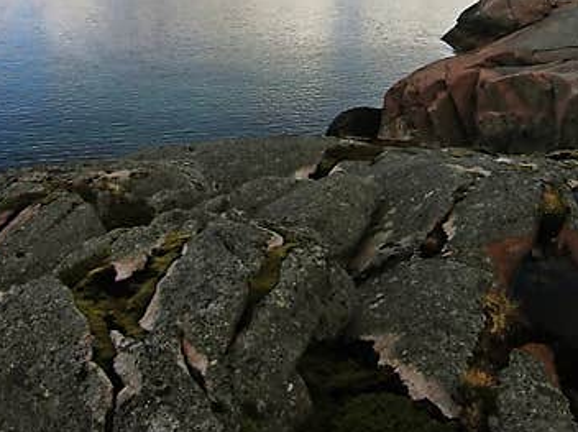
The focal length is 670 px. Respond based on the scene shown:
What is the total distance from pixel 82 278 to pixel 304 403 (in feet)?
24.1

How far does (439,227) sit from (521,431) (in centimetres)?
841

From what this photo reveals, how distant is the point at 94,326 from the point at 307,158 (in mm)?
22433

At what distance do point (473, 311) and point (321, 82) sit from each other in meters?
56.8

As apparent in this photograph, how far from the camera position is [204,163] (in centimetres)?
4064

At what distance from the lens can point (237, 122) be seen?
60760mm

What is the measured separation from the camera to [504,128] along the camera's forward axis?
46.3 m

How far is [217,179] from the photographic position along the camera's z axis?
37.7 meters

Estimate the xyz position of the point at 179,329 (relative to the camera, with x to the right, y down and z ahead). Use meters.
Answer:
(-2.61, 2.58, 16.45)

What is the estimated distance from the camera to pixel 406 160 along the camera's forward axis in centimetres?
2950

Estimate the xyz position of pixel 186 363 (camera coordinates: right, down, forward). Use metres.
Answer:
(-2.35, 3.24, 15.88)

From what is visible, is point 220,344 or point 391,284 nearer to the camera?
point 220,344

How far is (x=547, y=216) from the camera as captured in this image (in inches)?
893

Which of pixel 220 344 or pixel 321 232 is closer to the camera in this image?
pixel 220 344

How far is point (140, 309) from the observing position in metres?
17.5

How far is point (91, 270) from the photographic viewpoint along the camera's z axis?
19.7m

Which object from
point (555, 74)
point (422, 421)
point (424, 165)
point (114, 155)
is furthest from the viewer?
point (114, 155)

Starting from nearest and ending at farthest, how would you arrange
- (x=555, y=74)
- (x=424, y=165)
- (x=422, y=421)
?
1. (x=422, y=421)
2. (x=424, y=165)
3. (x=555, y=74)

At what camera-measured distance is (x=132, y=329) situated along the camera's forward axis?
1679cm

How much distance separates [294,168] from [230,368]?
21.8 meters

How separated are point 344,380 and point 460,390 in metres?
2.79

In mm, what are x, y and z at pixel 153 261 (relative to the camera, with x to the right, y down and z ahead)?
(-3877, 1197, 19408)
